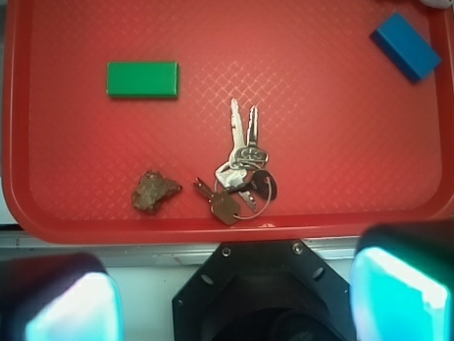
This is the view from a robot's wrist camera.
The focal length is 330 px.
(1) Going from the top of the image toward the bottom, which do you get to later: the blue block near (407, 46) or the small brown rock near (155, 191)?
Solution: the small brown rock
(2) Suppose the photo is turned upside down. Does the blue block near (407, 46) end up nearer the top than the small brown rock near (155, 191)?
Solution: no
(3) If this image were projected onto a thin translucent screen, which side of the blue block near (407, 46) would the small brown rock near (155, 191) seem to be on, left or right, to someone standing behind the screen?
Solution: right
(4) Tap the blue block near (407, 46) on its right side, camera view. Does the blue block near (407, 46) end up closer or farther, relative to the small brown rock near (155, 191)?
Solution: closer
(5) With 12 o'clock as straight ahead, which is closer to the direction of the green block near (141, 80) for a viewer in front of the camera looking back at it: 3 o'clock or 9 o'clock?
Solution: 3 o'clock
